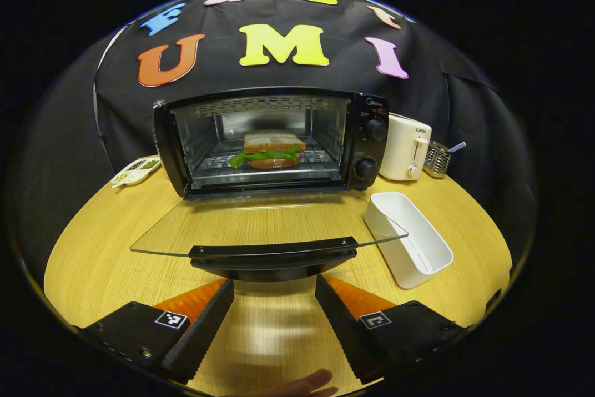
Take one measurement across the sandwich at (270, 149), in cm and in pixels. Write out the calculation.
True size ≈ 9.6 cm
Opposite edges: (242, 149), (304, 149)
Apparent size = 304 − 242 = 62 px
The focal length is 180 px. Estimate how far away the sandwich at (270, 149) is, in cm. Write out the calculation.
Distance = focal length × true size / apparent size = 180 × 9.6 / 62 = 27.9 cm
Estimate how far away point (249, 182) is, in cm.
26.4
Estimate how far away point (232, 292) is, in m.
0.133
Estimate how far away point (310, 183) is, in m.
0.266
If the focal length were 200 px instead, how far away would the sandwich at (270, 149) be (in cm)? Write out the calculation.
Distance = focal length × true size / apparent size = 200 × 9.6 / 62 = 31.0 cm
